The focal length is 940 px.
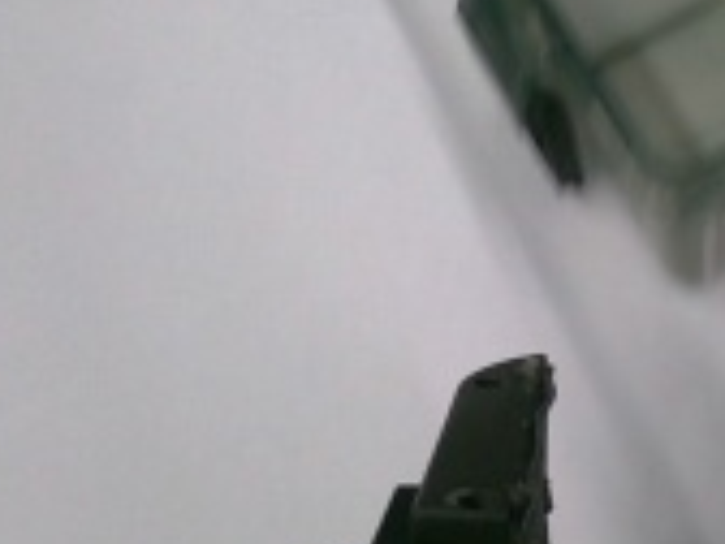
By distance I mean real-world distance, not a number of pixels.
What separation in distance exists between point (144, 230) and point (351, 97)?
46 mm

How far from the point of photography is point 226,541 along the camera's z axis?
6.31 inches

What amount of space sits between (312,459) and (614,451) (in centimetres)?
5.1

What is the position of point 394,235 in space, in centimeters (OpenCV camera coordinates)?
(0.6, -0.6, 17.1)

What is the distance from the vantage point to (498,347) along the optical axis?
15.6 cm

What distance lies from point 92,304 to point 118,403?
0.068 ft

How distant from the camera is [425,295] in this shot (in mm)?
164

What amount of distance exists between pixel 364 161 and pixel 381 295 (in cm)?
2.7

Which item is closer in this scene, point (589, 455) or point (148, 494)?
point (589, 455)

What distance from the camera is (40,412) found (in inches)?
7.17

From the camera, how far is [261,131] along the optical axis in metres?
0.19

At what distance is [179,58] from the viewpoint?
20.2cm

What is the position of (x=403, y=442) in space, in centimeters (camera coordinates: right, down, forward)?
(0.7, 2.8, 15.6)

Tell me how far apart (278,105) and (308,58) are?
0.037ft

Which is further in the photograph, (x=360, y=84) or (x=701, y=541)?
(x=360, y=84)

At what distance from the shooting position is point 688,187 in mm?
111

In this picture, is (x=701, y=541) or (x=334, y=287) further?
(x=334, y=287)

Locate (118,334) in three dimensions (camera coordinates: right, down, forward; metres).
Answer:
(-0.042, 0.012, 0.183)

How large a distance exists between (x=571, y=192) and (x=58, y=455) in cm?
10.1

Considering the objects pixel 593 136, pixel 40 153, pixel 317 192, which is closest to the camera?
pixel 593 136

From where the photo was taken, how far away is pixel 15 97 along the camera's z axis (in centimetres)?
21.2

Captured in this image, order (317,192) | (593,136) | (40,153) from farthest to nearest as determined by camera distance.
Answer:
(40,153)
(317,192)
(593,136)

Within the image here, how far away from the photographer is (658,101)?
16.1cm
